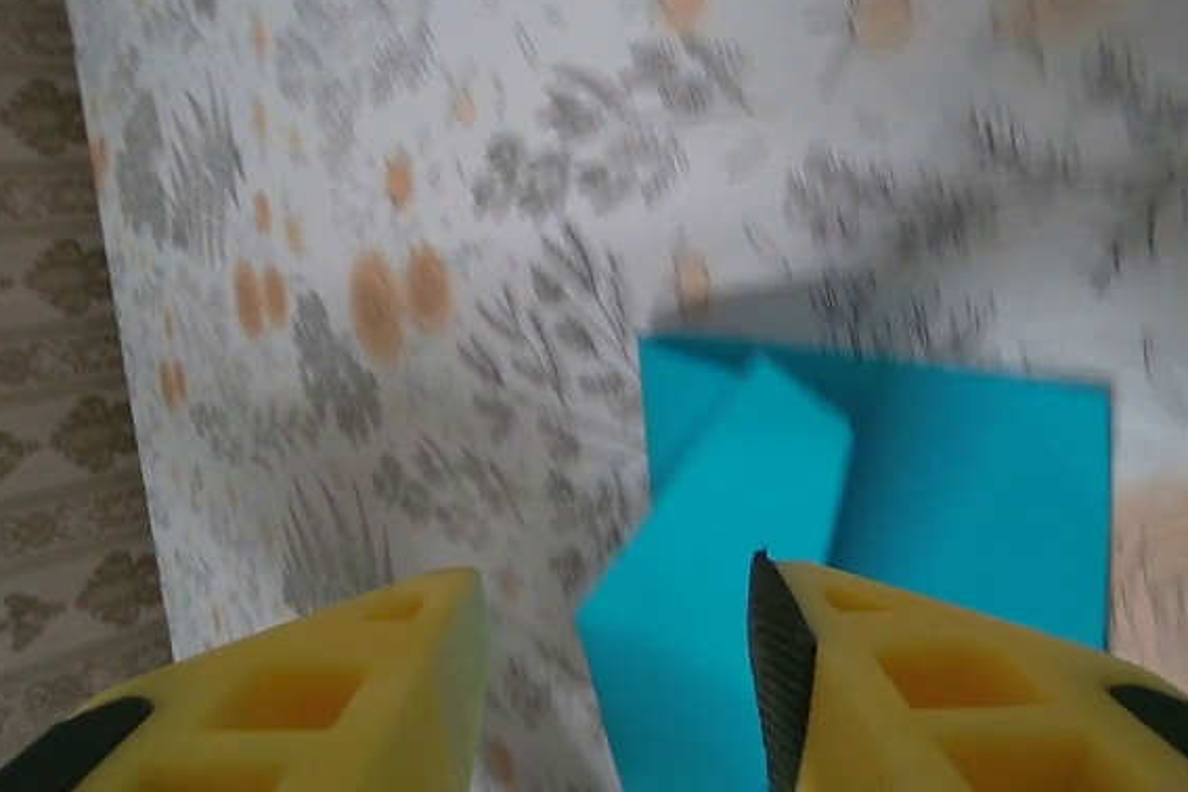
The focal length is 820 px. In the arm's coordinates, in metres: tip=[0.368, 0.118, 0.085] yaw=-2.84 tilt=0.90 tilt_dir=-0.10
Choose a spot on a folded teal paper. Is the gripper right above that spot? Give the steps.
Folded teal paper: at (943, 478)
Going straight down, the gripper lands at: (938, 456)
Error right in the picture ≈ 0.001 m
Error up in the picture ≈ -0.004 m
Picture right, in the arm's axes = (cos(yaw), sin(yaw)) = (cos(-2.84), sin(-2.84)) = (-0.955, -0.297)
Picture up, in the arm's axes = (-sin(yaw), cos(yaw)) = (0.297, -0.955)
Move = error right * picture right + error up * picture up = 0.001 * (-0.955, -0.297) + (-0.004) * (0.297, -0.955) = (-0.002, 0.004) m
New position = tip + move = (0.368, 0.118) + (-0.002, 0.004) = (0.366, 0.122) m
Length of the move = sqrt((-0.002)^2 + 0.004^2) = 0.004 m
Lined up (within 0.02 m)? 0.004 < 0.02, so yes
